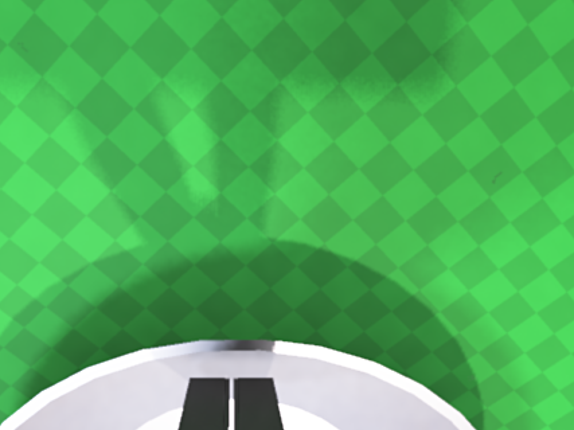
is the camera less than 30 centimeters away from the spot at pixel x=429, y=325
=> yes
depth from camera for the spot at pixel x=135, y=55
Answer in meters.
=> about 0.120 meters
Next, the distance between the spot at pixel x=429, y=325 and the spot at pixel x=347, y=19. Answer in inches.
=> about 3.4 inches
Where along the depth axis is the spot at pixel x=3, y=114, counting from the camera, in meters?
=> about 0.122 meters
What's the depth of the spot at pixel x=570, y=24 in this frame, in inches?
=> about 5.0 inches
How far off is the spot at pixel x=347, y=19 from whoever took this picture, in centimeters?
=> about 12.2 centimeters
